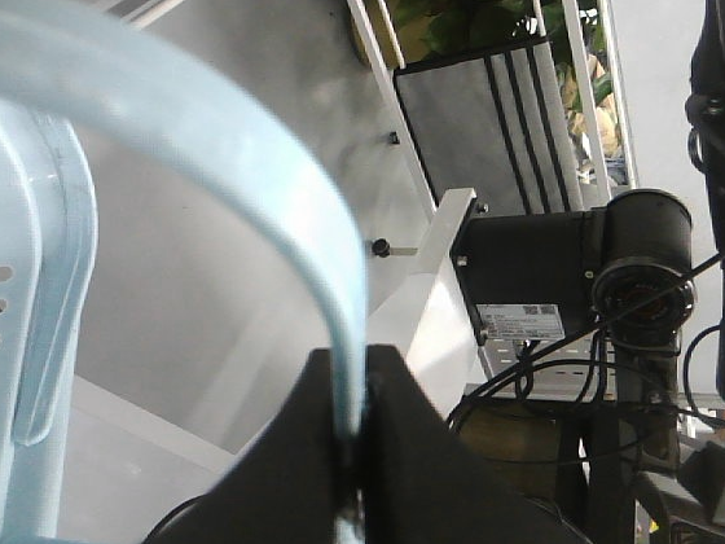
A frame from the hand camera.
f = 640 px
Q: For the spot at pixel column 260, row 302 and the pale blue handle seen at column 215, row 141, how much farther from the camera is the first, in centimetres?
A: 142.5 cm
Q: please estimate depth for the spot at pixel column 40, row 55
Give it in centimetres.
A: 7.6 cm
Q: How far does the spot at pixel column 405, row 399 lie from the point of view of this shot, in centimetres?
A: 9.6 cm
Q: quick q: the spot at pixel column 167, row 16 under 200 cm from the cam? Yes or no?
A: yes
